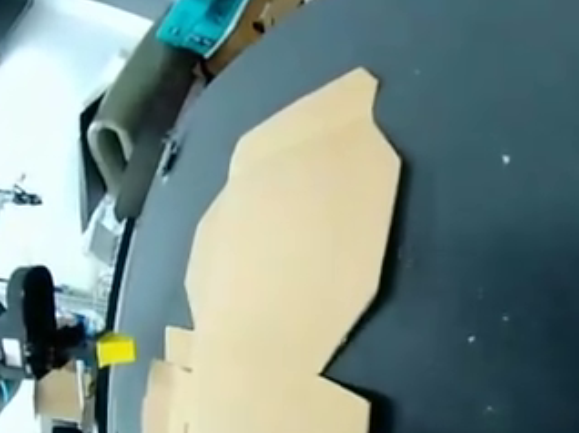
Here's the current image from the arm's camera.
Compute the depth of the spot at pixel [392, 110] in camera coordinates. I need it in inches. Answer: around 7.7 inches
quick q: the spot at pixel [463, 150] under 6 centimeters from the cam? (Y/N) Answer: N
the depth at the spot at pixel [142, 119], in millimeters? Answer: around 1877 millimeters
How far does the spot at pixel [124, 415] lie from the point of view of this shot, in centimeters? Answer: around 58.0 centimeters
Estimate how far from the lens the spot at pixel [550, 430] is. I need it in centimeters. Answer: around 7.7 centimeters
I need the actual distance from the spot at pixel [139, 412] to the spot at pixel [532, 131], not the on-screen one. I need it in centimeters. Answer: around 56.7 centimeters
